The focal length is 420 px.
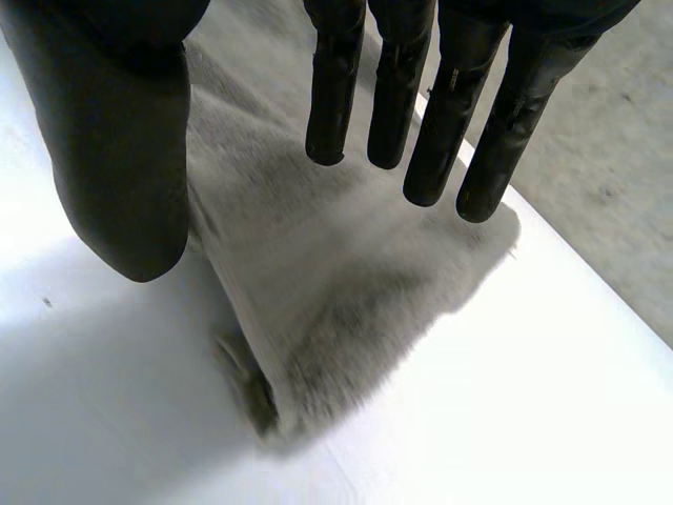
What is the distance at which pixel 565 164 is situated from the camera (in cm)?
55.9

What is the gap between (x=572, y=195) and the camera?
1.834 feet

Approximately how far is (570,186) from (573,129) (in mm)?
75

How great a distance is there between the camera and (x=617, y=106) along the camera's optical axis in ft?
1.689

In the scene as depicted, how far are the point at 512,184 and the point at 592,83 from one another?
0.516 ft

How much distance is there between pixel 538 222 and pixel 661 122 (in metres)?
0.177

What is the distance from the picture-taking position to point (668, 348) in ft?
1.660

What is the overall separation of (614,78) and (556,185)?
0.473 feet

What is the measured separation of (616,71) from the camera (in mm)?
509

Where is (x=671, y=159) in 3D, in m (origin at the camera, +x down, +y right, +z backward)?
(-0.107, 0.405, -0.491)

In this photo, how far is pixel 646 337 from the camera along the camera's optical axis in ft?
1.614

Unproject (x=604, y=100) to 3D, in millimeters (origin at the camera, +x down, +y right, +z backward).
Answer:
(-189, 345, -522)

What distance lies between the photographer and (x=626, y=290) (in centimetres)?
53.8

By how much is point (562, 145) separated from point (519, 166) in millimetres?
59

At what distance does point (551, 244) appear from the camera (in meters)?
0.515

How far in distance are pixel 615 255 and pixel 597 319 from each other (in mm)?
141

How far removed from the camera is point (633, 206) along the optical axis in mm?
521

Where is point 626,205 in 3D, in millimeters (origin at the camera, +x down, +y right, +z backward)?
(-55, 375, -525)
